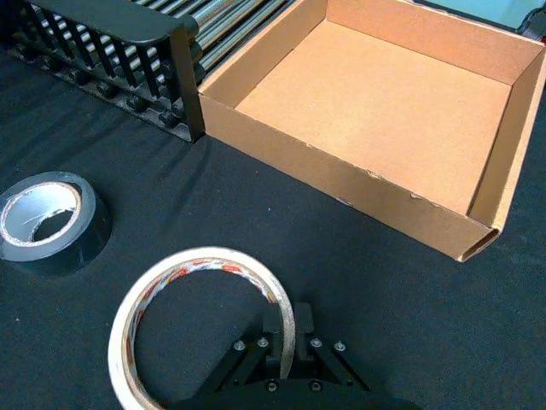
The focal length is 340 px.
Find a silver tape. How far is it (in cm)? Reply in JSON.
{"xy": [88, 225], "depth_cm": 18.7}
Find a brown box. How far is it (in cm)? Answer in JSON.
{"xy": [376, 102], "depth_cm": 28.0}
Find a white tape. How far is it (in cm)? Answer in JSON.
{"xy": [174, 268], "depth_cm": 19.3}
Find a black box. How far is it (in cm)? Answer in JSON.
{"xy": [119, 21], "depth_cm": 18.1}
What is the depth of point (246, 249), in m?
0.207
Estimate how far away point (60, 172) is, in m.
0.204
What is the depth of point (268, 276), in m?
0.190
